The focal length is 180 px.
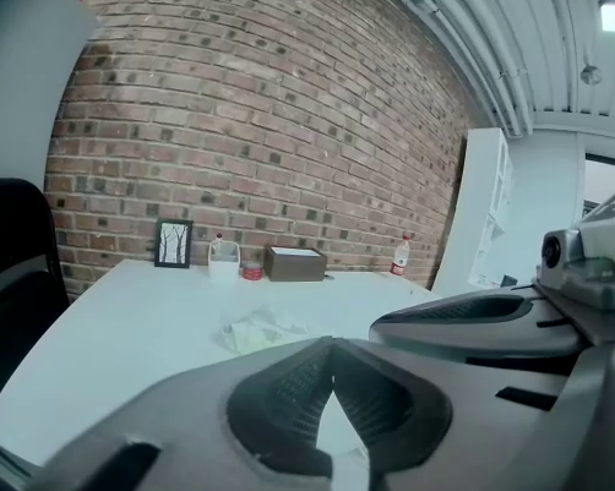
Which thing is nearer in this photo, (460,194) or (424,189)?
(424,189)

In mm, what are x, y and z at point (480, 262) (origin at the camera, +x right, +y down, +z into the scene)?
(1278, 128, 1026)

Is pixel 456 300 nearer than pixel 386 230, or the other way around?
pixel 456 300

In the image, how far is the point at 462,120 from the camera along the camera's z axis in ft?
3.31

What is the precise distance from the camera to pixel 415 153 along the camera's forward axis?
87.9cm

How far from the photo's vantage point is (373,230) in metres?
0.88

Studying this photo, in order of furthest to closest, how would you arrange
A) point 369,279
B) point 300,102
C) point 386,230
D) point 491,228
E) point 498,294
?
point 491,228, point 386,230, point 369,279, point 300,102, point 498,294

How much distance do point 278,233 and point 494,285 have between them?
1.62 meters

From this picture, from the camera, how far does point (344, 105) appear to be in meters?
0.65

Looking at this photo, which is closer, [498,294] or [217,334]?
[498,294]

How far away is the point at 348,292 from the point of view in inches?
24.59

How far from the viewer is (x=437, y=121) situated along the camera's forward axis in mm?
896

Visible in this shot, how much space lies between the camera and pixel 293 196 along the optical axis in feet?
2.24

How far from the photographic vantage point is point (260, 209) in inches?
25.46

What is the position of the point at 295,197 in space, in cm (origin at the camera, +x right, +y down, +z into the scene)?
(-4.5, -18.0, 68.6)

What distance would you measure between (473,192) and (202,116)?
157.2 centimetres

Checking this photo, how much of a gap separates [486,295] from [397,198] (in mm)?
948

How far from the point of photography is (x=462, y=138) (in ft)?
3.46

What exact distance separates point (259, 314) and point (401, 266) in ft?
2.31

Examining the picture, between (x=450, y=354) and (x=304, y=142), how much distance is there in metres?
0.73

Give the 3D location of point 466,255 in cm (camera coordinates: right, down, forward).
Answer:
(108.6, 6.7, 100.4)

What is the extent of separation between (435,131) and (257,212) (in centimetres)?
118.7

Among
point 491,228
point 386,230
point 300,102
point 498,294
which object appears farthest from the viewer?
point 491,228
